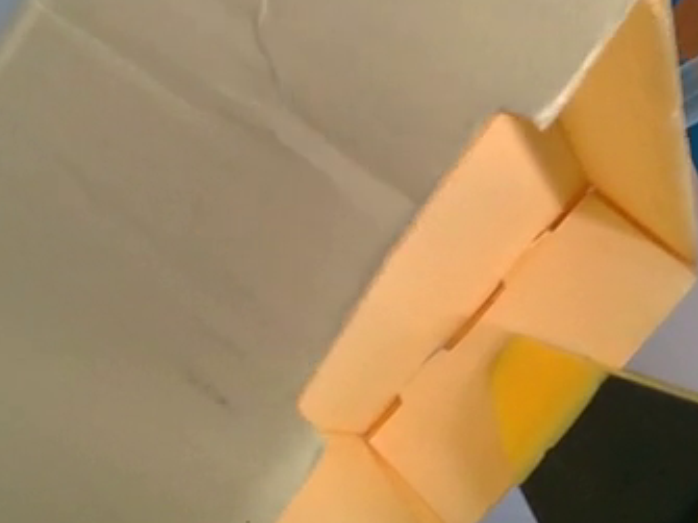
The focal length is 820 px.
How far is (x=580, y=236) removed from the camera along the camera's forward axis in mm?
224

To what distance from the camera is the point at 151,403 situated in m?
0.064

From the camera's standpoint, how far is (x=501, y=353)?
22.7cm

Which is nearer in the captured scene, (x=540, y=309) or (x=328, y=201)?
(x=328, y=201)

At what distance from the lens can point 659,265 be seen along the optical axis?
8.37 inches

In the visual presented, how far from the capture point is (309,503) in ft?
0.665

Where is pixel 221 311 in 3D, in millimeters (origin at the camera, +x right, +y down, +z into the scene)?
(-10, 4, 64)

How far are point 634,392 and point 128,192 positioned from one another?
160 millimetres

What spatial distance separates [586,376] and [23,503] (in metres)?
0.161

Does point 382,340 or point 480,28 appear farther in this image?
point 382,340

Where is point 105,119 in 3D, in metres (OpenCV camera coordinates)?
(-0.019, -0.011, 0.065)

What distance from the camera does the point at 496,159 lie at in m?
0.191

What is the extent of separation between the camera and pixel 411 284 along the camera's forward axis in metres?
0.207

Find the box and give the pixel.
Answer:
(215, 155)

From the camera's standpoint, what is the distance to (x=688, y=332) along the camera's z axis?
0.725 metres

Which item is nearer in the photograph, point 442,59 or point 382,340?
point 442,59

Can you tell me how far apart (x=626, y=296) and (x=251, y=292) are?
0.570 feet
